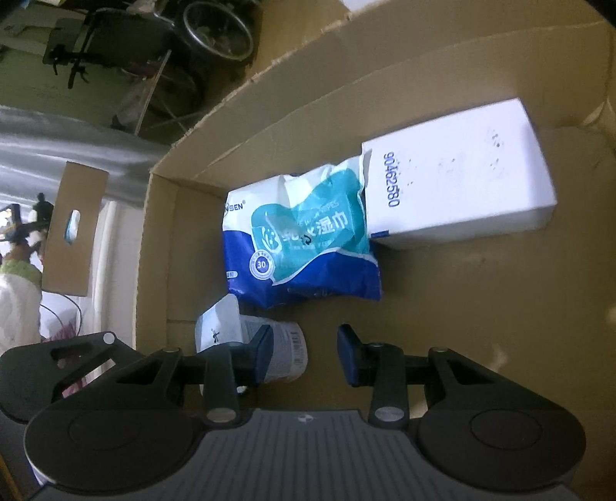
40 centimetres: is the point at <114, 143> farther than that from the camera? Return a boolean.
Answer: True
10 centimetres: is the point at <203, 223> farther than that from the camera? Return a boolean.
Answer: True
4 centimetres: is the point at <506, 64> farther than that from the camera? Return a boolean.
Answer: True
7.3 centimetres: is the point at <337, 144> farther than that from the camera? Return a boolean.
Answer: True
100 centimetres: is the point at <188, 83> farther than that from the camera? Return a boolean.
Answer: True
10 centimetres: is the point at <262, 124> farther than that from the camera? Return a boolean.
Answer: True
